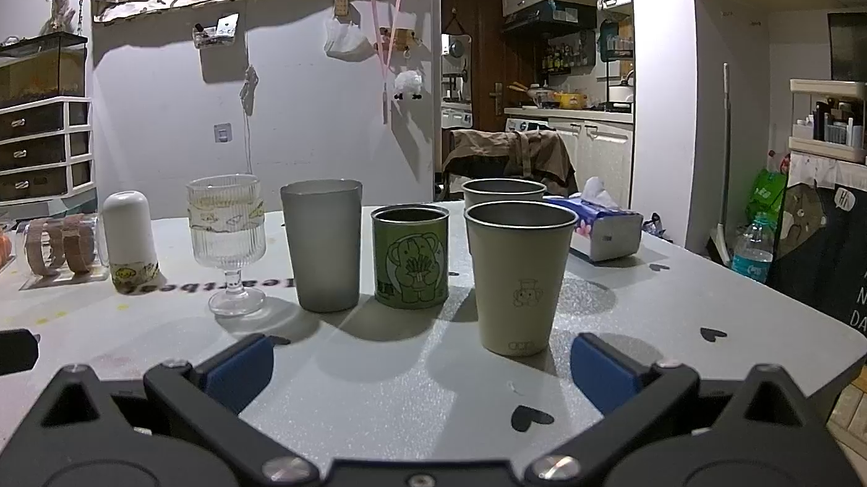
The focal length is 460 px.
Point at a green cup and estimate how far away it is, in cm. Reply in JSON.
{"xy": [410, 233], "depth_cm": 40.0}
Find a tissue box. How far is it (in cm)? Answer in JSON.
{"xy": [606, 233], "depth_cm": 51.1}
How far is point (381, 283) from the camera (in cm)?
42.2
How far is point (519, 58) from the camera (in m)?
3.498
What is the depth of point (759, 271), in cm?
136.0
